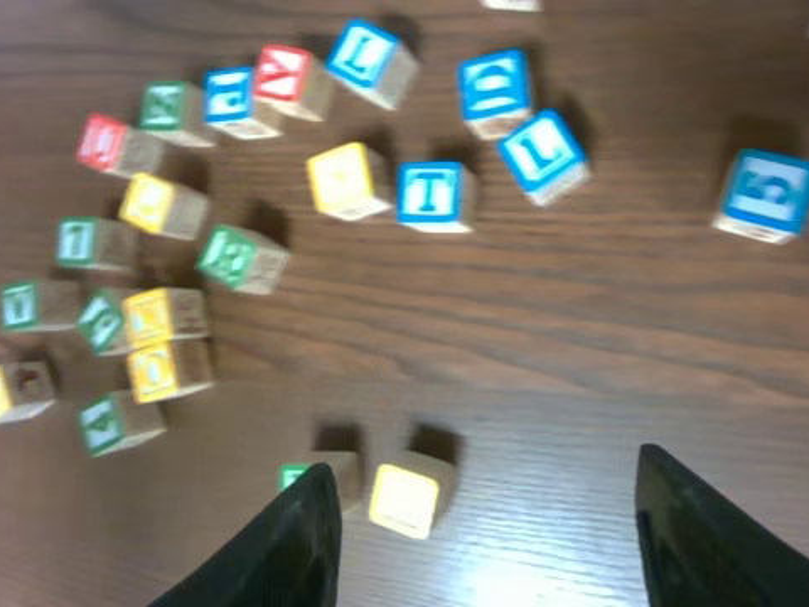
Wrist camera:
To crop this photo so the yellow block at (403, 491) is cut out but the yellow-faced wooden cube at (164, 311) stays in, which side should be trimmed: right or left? right
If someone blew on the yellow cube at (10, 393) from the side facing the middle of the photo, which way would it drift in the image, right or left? left
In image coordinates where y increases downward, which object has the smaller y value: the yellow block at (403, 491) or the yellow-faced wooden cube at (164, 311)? the yellow-faced wooden cube
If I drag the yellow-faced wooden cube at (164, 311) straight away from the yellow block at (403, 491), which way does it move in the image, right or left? left
